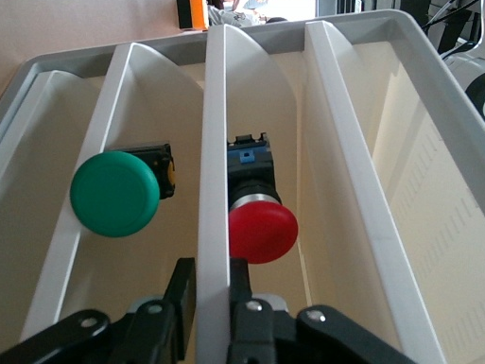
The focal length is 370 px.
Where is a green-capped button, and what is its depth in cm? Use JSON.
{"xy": [113, 184], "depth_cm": 15.7}
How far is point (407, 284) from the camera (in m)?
0.130
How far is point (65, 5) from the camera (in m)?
0.348
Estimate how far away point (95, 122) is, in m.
0.209
